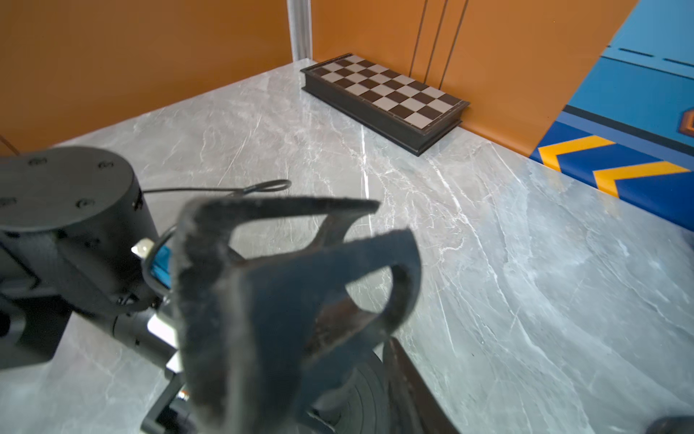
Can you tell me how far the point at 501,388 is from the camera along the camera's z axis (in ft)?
0.69

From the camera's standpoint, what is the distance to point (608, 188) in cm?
39.8

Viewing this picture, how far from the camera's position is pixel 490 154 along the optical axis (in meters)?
0.42

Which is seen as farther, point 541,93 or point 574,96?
point 541,93

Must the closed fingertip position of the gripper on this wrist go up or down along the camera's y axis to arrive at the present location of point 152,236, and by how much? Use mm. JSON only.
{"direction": "up", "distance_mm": 36}

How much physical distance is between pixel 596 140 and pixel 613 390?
33.9 centimetres

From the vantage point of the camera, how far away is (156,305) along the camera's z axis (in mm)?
162

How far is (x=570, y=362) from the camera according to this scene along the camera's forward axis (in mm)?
226

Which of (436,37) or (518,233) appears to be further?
(436,37)

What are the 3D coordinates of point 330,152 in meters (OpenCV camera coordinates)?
(-0.015, -0.093, 0.411)

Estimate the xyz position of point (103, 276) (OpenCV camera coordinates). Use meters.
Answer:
(-0.128, 0.033, 0.132)

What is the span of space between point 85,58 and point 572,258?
2.565 ft

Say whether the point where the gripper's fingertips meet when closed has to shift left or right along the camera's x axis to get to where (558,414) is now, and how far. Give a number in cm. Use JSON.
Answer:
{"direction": "right", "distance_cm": 18.2}

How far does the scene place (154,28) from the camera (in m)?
0.45

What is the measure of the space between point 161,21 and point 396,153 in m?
0.50

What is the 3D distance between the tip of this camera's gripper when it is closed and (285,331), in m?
0.06

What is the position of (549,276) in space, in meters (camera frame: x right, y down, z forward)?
(0.243, 0.069, 0.281)

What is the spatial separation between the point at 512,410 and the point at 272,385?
256 mm

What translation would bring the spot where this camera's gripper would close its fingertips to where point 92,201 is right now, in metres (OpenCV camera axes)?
(-0.120, -0.055, 0.022)

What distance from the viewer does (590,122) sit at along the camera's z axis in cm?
37.3

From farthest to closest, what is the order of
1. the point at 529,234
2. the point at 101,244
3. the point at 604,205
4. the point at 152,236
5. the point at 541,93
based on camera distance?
the point at 541,93, the point at 604,205, the point at 529,234, the point at 152,236, the point at 101,244

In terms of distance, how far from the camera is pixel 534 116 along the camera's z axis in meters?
0.42

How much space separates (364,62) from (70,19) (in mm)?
515

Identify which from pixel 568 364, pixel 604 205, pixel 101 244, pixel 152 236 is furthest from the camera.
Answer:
pixel 604 205

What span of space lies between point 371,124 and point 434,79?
0.574 feet

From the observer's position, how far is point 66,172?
12.4 cm

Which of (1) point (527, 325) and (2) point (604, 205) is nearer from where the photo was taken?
(1) point (527, 325)
